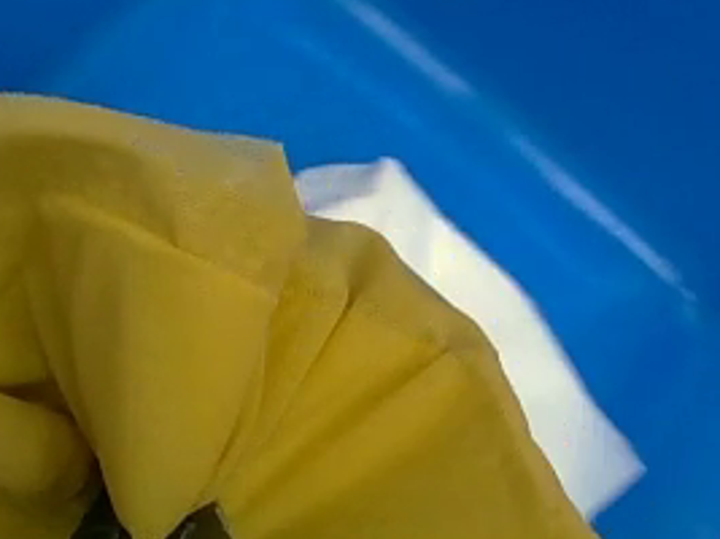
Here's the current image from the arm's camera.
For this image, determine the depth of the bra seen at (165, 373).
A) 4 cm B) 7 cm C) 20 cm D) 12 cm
D) 12 cm
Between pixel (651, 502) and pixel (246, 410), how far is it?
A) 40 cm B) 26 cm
B) 26 cm
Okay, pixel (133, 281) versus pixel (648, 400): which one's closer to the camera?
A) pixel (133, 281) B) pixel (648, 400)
A) pixel (133, 281)
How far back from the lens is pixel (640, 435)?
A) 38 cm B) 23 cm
A) 38 cm
